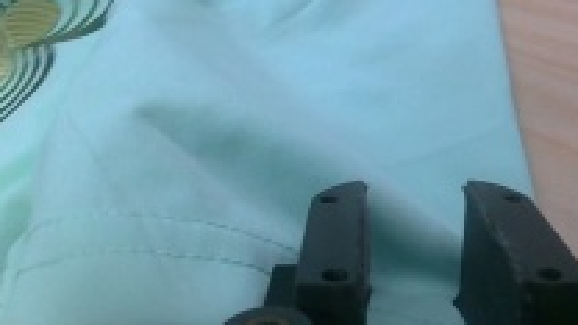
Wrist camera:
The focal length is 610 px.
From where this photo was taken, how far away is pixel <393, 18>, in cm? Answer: Estimated at 13.9 centimeters.
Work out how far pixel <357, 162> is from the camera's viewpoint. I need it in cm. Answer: It's 11.2 centimeters away.
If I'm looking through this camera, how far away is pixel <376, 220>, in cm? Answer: Approximately 10.0 centimeters.
